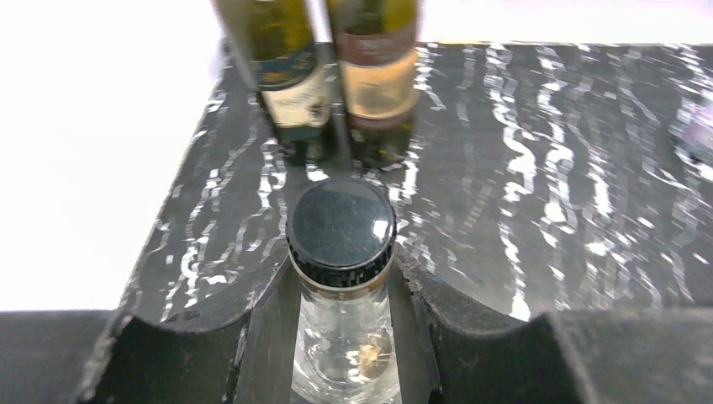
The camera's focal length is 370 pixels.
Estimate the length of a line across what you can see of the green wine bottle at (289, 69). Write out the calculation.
Physical span ≈ 5.8 cm
Endpoints: (256, 85), (317, 56)
Span in the image = √((317 - 256)² + (85 - 56)²) = 68 px
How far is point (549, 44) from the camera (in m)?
0.470
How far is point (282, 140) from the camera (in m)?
0.383
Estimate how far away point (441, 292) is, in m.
0.091
